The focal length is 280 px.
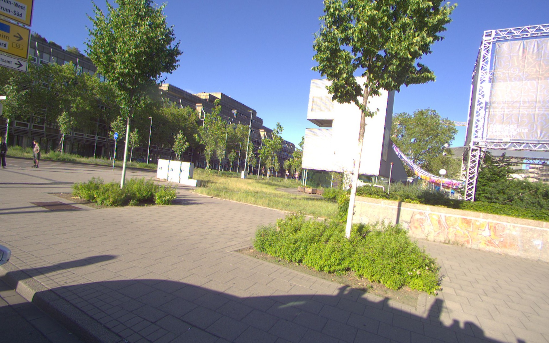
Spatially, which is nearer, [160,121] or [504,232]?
[504,232]

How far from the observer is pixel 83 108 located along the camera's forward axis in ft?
161

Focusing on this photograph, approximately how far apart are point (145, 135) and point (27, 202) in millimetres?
61438

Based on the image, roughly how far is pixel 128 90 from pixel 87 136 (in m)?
68.0

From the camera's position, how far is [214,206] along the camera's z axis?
9353mm

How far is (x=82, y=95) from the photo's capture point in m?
52.7

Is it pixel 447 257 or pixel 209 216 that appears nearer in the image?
pixel 447 257

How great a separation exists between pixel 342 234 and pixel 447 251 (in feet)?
9.35

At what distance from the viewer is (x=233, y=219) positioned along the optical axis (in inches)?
296

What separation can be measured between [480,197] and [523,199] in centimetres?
166

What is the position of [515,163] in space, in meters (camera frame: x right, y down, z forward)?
(13.55, -0.87, 15.98)

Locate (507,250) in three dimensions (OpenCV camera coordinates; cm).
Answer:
(579, 172, 705)

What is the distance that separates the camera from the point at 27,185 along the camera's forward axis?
32.5ft

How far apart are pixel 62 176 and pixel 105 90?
46.7 meters

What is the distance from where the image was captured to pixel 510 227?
23.2 ft

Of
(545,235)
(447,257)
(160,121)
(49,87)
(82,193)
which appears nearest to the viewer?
(447,257)

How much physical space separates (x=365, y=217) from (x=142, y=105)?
25.4 feet

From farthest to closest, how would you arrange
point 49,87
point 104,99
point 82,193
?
point 104,99 → point 49,87 → point 82,193

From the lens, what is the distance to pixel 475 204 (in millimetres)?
11922

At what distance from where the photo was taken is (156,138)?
2697 inches

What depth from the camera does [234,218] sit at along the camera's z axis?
25.5 feet

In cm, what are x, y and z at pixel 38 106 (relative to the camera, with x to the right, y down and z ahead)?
(-4026, -1189, 4793)

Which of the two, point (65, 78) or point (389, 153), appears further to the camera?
point (65, 78)
